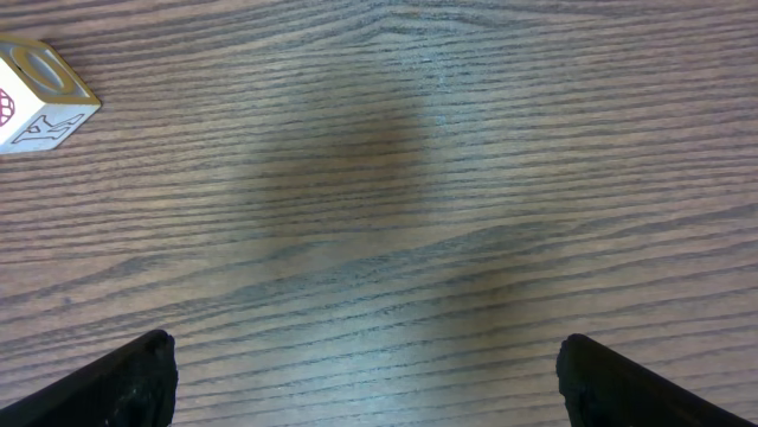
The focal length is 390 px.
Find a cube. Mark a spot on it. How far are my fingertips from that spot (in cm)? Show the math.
Where the fingertips would meet: pixel (374, 353), depth ≈ 9.5 cm
Cube: pixel (49, 101), depth ≈ 13.1 cm
Forward = object depth - fingertip depth = 13.1 - 9.5 = 3.6 cm
Right of the fingertips ≈ -11.2 cm
Down from the fingertips ≈ -7.3 cm
Distance = sqrt(forward^2 + right^2 + down^2) = sqrt(3.6^2 + (-11.2)^2 + (-7.3)^2) = 13.8 cm
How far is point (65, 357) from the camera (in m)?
0.183
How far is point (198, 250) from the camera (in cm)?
16.9
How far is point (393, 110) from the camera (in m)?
0.154
